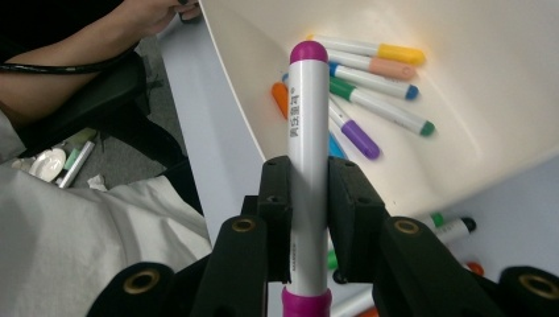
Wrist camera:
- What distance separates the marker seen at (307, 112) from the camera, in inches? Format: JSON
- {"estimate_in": 3.6}
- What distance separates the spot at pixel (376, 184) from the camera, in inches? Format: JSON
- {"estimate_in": 11.3}
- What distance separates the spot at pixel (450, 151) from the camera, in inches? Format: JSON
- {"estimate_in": 10.7}
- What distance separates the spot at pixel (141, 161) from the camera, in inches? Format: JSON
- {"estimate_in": 51.4}
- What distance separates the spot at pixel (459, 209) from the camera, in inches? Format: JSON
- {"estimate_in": 10.4}
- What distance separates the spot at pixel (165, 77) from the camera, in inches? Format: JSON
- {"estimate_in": 54.5}
